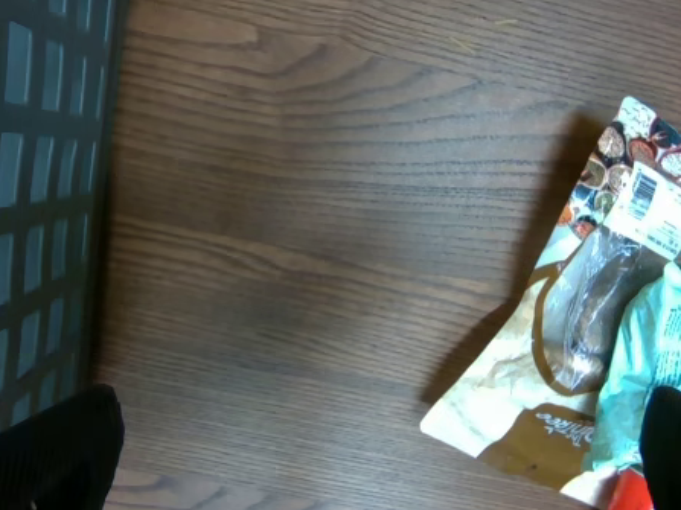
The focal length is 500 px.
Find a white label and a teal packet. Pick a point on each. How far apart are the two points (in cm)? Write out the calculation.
White label: at (652, 213), depth ~ 26.8 cm
Teal packet: at (672, 314), depth ~ 26.3 cm
Offset in the image plane ~ 5.5 cm
Depth offset = 26.8 - 26.3 = 0.5 cm
Distance = sqrt(offset in the image plane**2 + depth offset**2) = sqrt(5.5**2 + 0.5**2) = 5.5 cm
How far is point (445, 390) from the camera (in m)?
0.318
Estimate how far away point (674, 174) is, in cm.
27.3
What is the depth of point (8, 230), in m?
0.192
